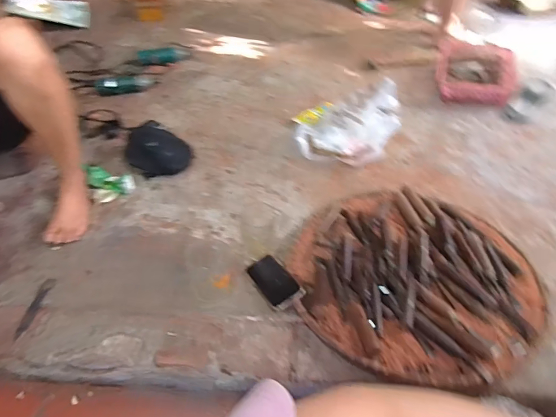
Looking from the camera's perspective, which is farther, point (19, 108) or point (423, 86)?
point (423, 86)

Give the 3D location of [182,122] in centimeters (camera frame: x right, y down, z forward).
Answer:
(-30.2, -27.1, 127.7)

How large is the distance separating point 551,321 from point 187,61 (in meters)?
1.370

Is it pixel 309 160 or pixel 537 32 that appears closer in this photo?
pixel 309 160

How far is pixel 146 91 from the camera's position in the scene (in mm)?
1416

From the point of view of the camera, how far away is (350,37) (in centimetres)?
174.2

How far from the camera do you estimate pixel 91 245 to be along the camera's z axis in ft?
2.993

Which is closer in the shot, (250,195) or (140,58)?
(250,195)

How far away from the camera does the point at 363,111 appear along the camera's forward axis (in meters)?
1.203

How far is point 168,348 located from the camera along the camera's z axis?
0.742 meters

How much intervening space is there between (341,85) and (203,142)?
56.1 centimetres

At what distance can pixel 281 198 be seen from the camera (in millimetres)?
1051

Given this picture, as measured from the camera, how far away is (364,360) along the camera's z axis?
2.292 feet

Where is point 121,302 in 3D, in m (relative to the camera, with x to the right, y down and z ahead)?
(-0.312, 0.186, 0.799)

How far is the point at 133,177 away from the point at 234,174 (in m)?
0.269

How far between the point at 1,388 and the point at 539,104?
5.245 ft

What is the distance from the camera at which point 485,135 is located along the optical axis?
4.107ft

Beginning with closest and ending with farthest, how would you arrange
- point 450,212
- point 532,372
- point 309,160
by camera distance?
point 532,372, point 450,212, point 309,160

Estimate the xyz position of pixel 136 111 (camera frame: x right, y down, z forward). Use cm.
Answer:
(-47.3, -32.3, 133.9)

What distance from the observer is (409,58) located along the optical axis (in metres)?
1.537

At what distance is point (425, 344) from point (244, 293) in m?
0.364

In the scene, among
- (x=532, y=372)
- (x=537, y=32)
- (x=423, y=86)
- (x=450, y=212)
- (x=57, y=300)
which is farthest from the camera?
(x=537, y=32)

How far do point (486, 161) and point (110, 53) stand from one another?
1.433 meters
